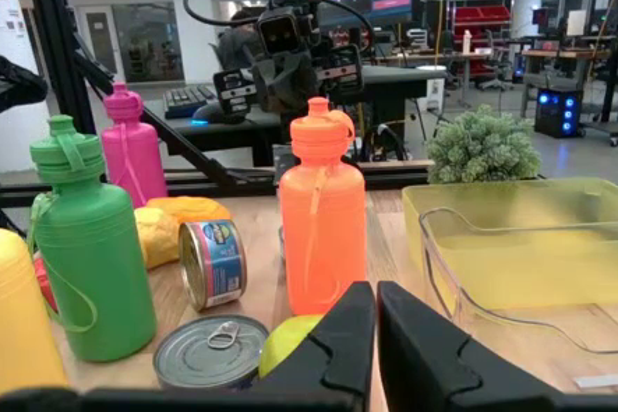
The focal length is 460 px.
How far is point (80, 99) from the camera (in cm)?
69.1
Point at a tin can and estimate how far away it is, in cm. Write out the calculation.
Position in the image: (211, 247)
Edge pixels: (207, 221), (219, 303)
Apparent size = sqrt((219 - 207)**2 + (303 - 221)**2) = 83 px
Real size ~ 7.7 cm
Depth = focal length * real size / apparent size = 460 * 7.7 / 83 = 42.7 cm
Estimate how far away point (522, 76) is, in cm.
521.4
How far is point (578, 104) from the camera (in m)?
4.348
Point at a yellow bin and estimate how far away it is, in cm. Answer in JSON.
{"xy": [548, 242], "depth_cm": 39.7}
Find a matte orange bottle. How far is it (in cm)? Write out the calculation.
Position in the image: (322, 185)
Edge pixels: (282, 206), (365, 204)
Apparent size = sqrt((365 - 282)**2 + (206 - 204)**2) = 83 px
Real size ~ 6.4 cm
Depth = focal length * real size / apparent size = 460 * 6.4 / 83 = 35.5 cm
